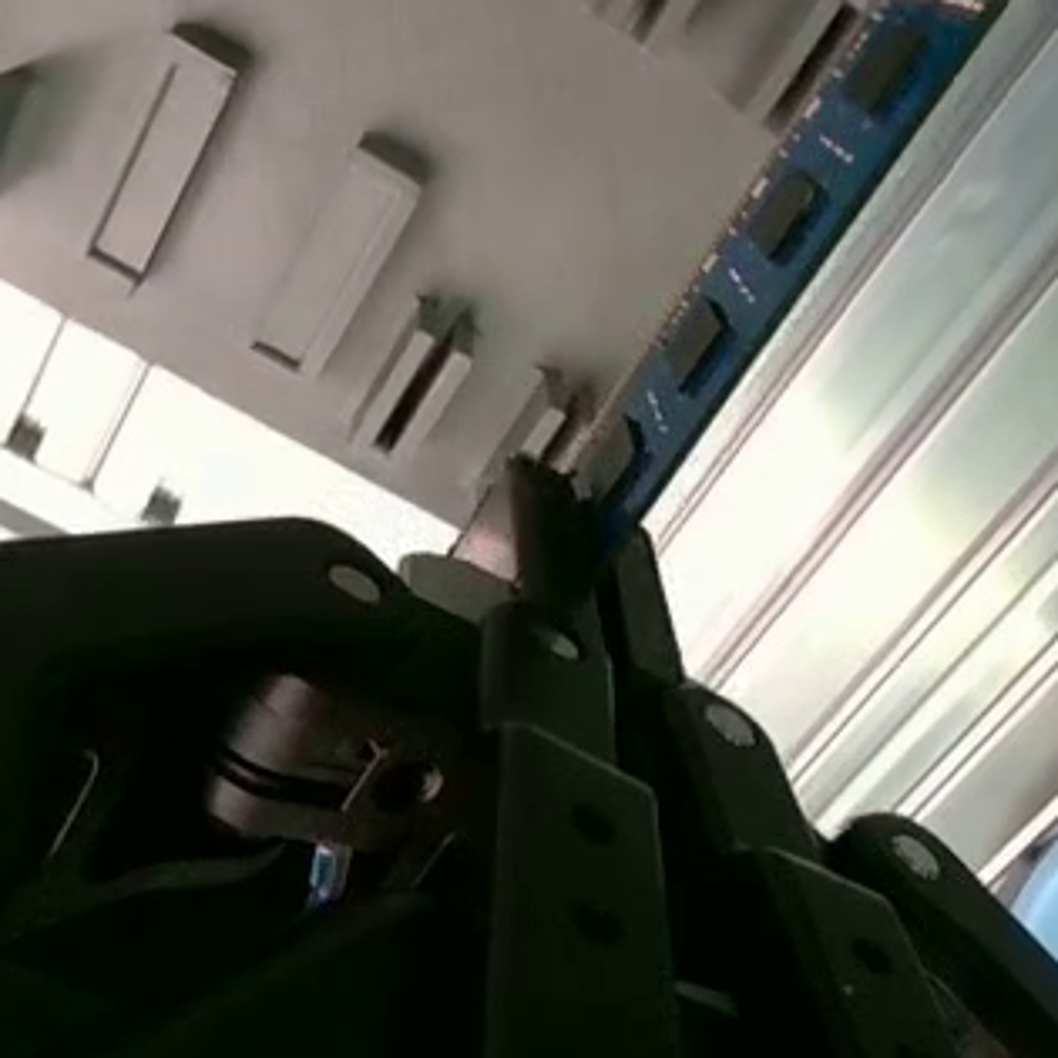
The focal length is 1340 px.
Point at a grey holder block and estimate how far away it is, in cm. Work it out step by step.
Position in the image: (196, 65)
Edge pixels: (120, 273), (209, 34)
Apparent size = √((209 - 120)² + (273 - 34)²) = 255 px
Actual size ≈ 5.7 cm
Distance = focal length · actual size / apparent size = 1340 · 5.7 / 255 = 30.0 cm
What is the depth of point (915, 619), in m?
0.375
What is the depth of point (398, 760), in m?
0.112
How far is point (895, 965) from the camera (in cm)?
9.6
